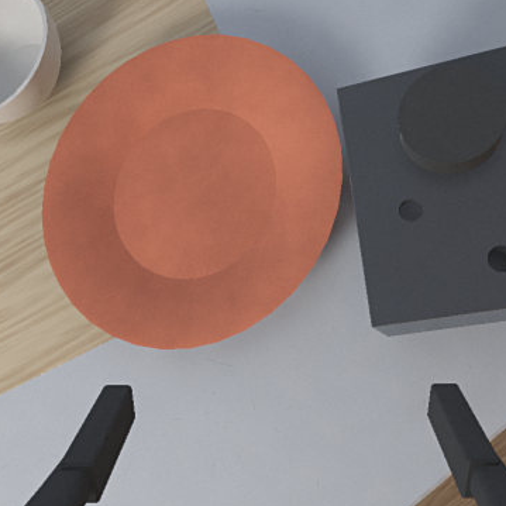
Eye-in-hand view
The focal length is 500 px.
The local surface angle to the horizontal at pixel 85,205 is 20 degrees.
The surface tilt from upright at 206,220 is 90 degrees.
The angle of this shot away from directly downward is 24 degrees.
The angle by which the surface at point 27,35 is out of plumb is 51 degrees.
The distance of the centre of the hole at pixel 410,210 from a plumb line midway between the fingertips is 2.8 inches.
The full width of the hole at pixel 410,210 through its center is 0.4 inches.
